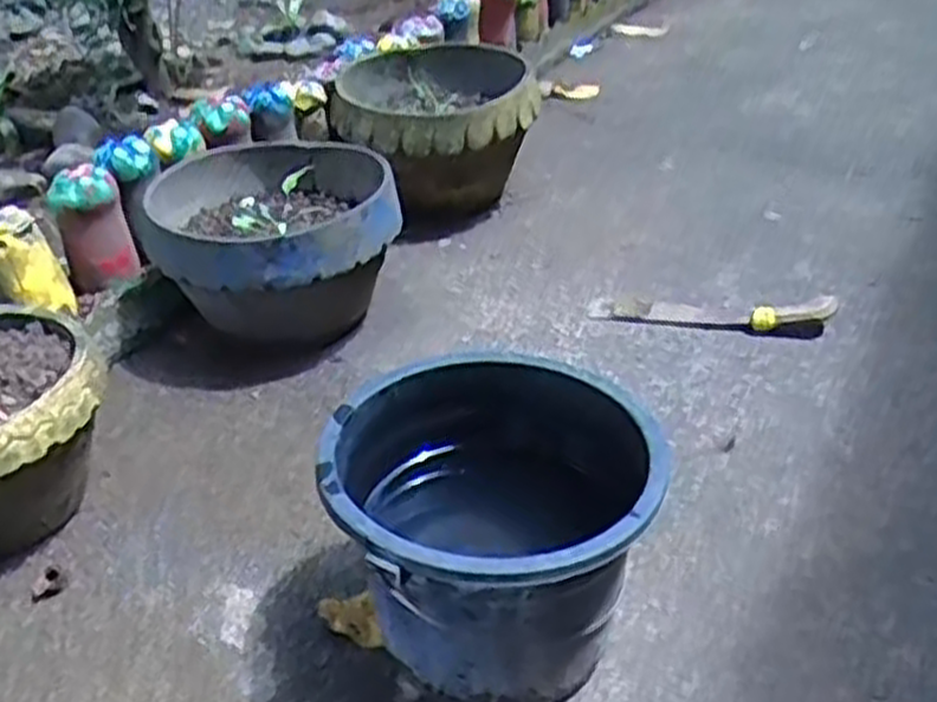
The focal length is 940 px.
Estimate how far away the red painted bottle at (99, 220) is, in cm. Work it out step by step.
Opposite edges: (72, 167), (113, 285)
Actual span ~ 17.5 cm
Apparent span = sqrt((113 - 72)**2 + (285 - 167)**2) = 125 px
Distance = focal length * actual span / apparent span = 940 * 17.5 / 125 = 131.6 cm
